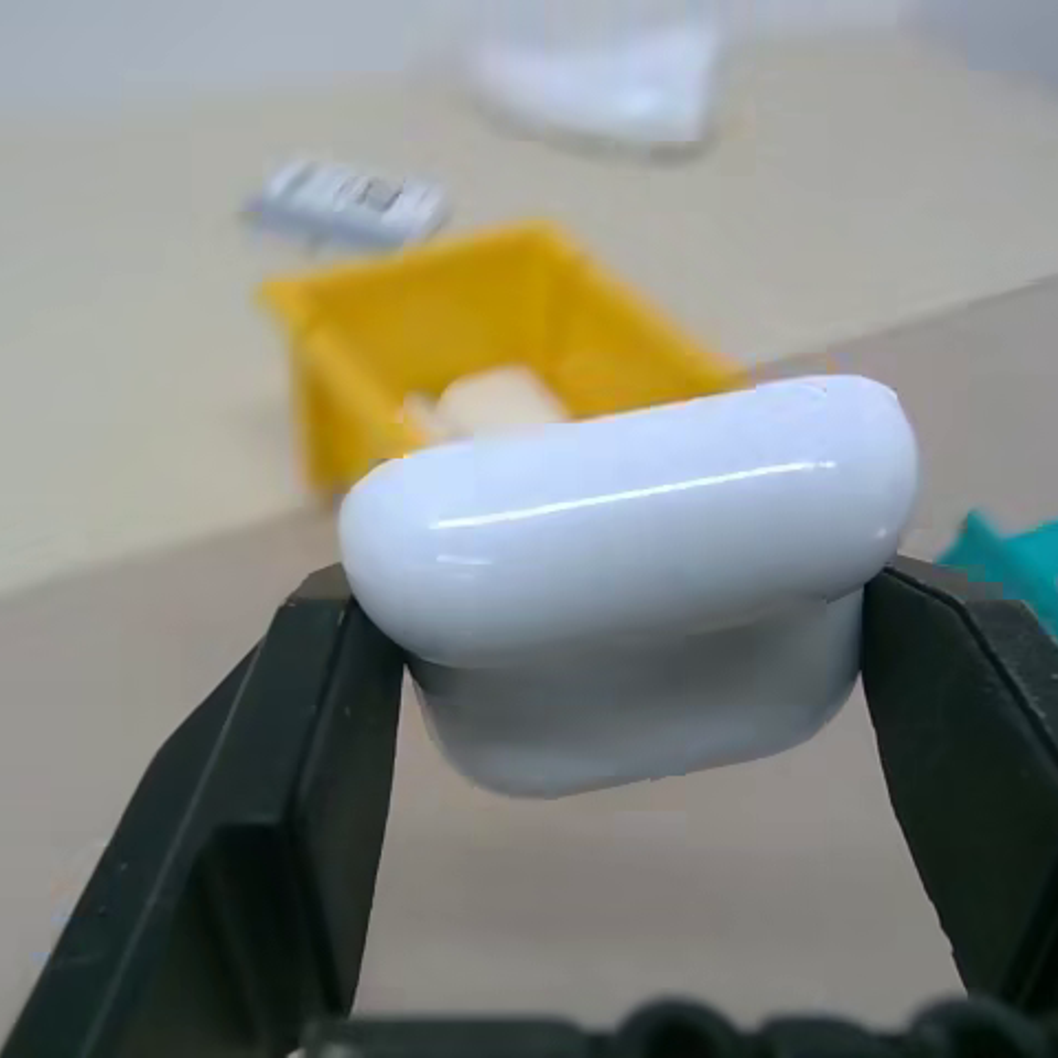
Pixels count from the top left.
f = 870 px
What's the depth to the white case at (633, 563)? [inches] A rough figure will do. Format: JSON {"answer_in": 3}
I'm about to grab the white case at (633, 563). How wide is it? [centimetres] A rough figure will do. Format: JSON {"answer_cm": 5}
